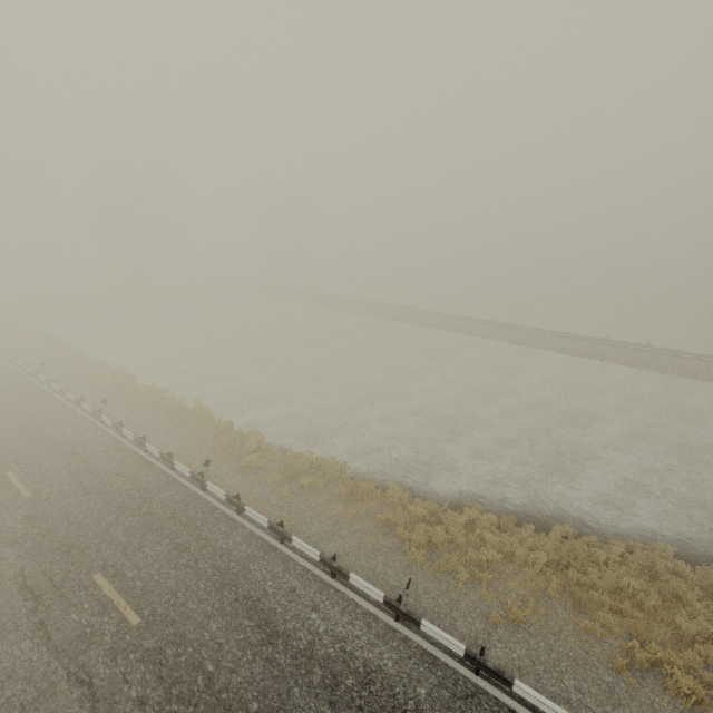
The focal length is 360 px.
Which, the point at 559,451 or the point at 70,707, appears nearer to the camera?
the point at 70,707

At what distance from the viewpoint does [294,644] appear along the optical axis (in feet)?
27.0

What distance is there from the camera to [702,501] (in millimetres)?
14211

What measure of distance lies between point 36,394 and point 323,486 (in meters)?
17.7

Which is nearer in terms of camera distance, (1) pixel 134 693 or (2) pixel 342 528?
(1) pixel 134 693

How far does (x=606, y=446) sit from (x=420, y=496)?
35.9ft

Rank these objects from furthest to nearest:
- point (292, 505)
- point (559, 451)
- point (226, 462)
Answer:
point (559, 451)
point (226, 462)
point (292, 505)

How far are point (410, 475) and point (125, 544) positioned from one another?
10.2m

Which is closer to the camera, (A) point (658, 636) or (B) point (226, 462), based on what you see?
(A) point (658, 636)

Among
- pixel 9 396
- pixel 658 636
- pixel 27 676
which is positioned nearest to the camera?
pixel 27 676

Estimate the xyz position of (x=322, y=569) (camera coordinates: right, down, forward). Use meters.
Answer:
(-0.98, 6.12, 10.23)

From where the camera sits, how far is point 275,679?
7.57 metres

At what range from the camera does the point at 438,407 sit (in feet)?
70.7

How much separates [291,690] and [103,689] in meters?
3.85
